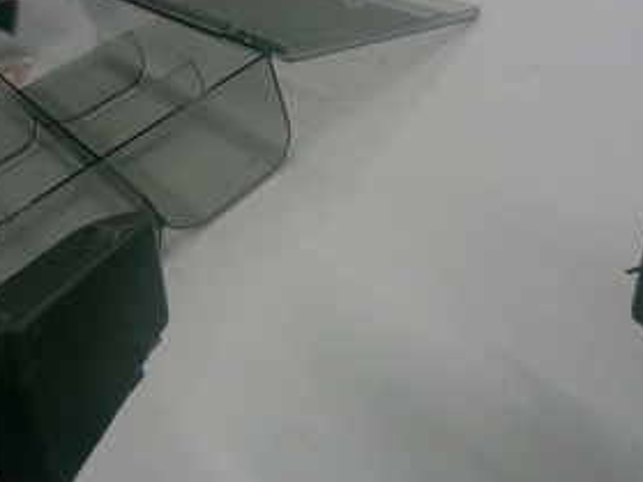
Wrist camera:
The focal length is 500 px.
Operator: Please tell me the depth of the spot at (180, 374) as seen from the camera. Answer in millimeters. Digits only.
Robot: 148
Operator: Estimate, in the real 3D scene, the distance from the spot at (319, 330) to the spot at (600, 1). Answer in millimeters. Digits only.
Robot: 217
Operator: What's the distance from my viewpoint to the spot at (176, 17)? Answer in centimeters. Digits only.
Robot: 21.1
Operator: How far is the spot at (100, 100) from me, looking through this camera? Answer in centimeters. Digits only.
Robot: 26.3
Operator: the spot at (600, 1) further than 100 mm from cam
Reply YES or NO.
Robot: YES.
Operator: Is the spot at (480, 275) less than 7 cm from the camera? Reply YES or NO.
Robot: NO.
